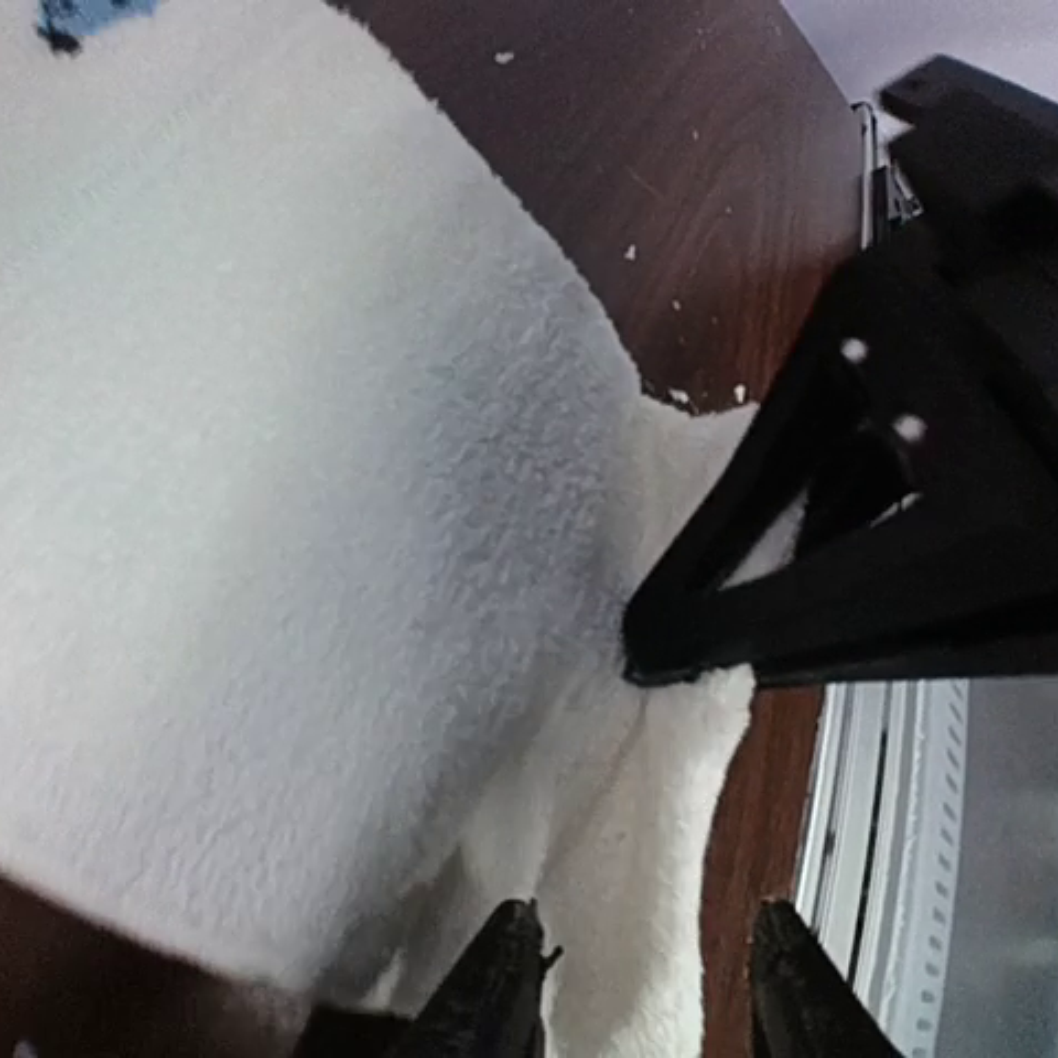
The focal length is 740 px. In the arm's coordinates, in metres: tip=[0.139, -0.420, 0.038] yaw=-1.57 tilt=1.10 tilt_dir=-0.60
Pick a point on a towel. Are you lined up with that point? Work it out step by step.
Towel: at (303, 486)
Going straight down, the gripper lands at: (646, 934)
Error right in the picture: about -0.048 m
Error up in the picture: about 0.058 m
Picture right, in the arm's axes = (cos(yaw), sin(yaw)) = (cos(-1.57), sin(-1.57)) = (0.001, -1.000)
Picture up, in the arm's axes = (-sin(yaw), cos(yaw)) = (1.000, 0.001)
Move = error right * picture right + error up * picture up = -0.048 * (0.001, -1.000) + 0.058 * (1.000, 0.001) = (0.058, 0.048) m
Goal = tip + move = (0.139, -0.420) + (0.058, 0.048) = (0.197, -0.372) m
Length of the move = sqrt(0.058^2 + 0.048^2) = 0.075 m
Lined up (within 0.02 m)? 0.075 >= 0.02, so no
